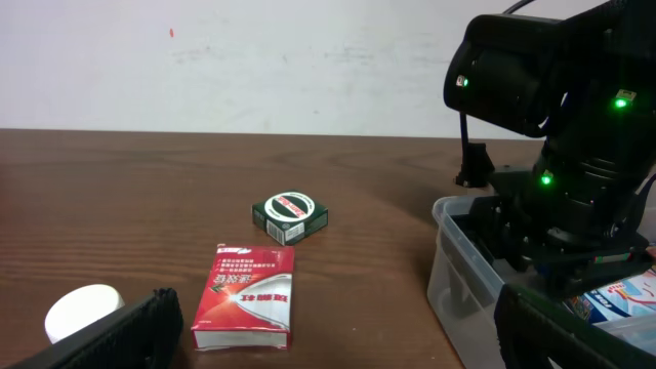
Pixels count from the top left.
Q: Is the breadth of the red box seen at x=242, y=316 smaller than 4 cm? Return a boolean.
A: False
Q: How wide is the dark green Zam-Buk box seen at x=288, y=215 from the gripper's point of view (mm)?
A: 71 mm or so.
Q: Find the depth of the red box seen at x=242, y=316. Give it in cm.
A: Around 24.8 cm.
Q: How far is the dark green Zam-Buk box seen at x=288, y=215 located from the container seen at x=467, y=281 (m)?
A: My estimate is 0.197 m.
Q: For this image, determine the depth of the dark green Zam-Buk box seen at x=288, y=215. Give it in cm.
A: It's about 36.2 cm away.
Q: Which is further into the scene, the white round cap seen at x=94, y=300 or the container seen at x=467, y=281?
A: It's the container.
